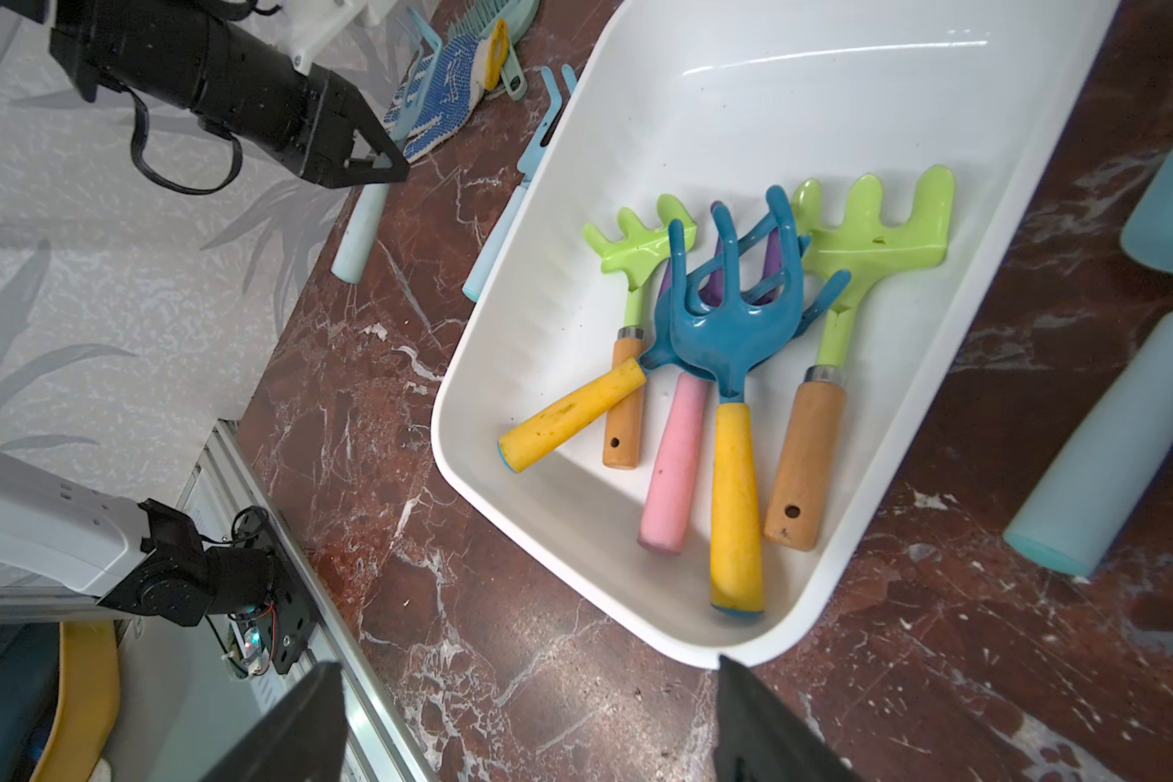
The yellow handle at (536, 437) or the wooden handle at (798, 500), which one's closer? The wooden handle
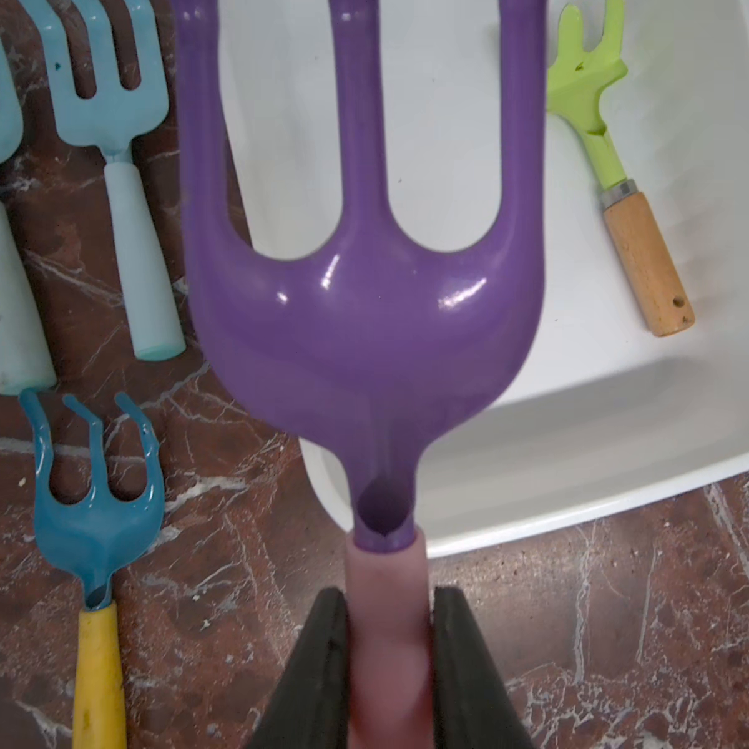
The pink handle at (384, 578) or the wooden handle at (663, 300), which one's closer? The pink handle
